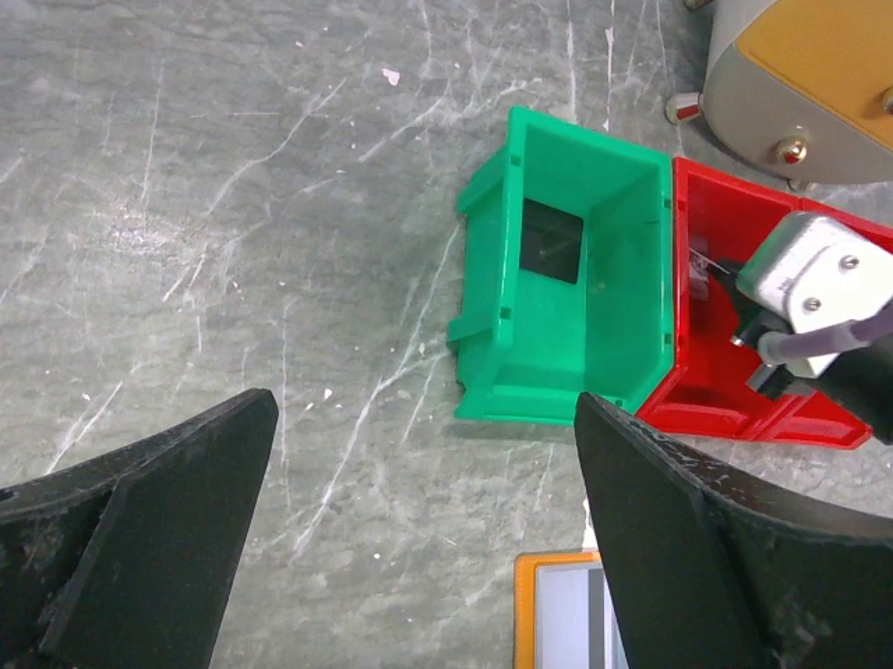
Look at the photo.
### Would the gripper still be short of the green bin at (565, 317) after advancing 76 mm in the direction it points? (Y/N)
Y.

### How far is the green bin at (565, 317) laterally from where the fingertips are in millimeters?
Right by 84 mm.

